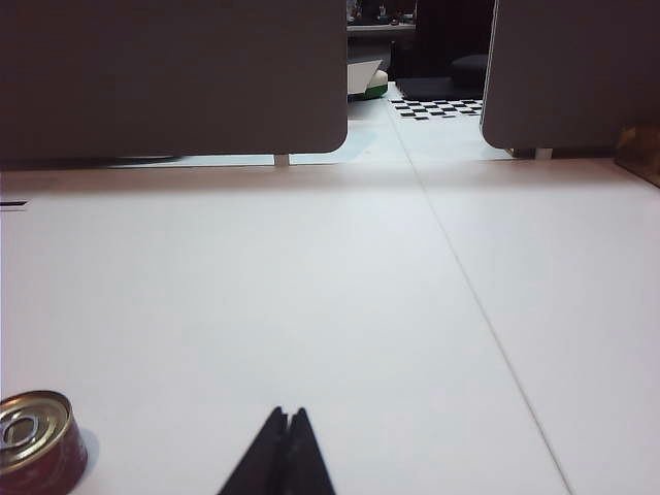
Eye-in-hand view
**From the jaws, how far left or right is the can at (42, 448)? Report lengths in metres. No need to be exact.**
It comes to 0.14 metres to the left.

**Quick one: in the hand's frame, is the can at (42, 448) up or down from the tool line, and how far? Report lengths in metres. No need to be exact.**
You'd move 0.13 metres down.

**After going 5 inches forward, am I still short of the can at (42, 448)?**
nope

